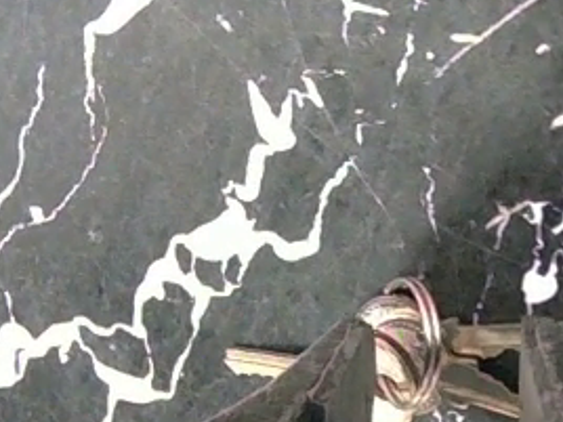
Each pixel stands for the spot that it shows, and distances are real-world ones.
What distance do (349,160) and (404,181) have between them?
0.01 m

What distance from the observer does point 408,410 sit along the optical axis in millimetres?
165

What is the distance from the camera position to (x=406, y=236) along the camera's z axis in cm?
16.1

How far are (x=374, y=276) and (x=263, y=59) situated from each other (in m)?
0.04

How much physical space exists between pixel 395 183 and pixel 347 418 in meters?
0.05

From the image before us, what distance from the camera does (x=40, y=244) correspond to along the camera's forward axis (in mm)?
211

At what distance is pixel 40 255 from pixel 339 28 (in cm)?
9.0

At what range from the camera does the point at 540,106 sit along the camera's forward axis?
0.14 metres

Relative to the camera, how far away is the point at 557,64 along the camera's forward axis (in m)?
0.14

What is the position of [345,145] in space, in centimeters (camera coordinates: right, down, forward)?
(1.2, -1.1, 16.4)

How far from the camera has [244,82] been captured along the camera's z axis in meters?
0.17

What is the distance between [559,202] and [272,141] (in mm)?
55

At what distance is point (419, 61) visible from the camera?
0.15m

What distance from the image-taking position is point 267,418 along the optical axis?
0.10 meters

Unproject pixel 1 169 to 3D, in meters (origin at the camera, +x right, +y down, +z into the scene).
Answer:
(-0.058, -0.009, 0.212)

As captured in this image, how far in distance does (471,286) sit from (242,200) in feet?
0.16

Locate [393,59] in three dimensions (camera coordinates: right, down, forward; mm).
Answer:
(20, -26, 155)

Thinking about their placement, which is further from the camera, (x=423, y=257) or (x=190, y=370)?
(x=190, y=370)

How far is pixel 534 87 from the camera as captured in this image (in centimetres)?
14.2
